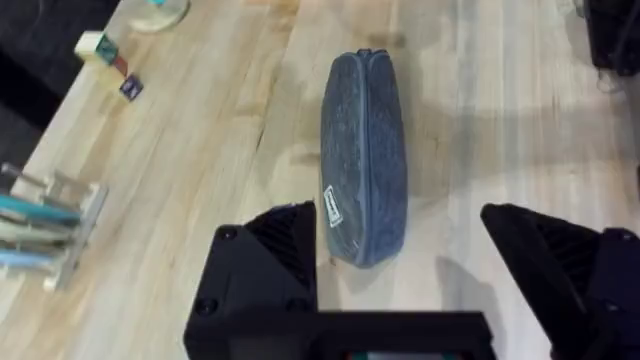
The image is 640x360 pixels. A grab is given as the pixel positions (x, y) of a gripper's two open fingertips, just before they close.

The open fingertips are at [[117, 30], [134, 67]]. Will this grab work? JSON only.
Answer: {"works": false, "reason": "slips"}

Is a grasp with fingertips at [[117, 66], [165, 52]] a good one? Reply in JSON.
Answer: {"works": false, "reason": "finger_hits_object"}

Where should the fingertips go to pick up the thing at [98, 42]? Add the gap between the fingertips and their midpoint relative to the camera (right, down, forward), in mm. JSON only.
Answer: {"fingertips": [[75, 72], [137, 50]], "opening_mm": 85, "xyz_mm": [-270, -156, 466]}

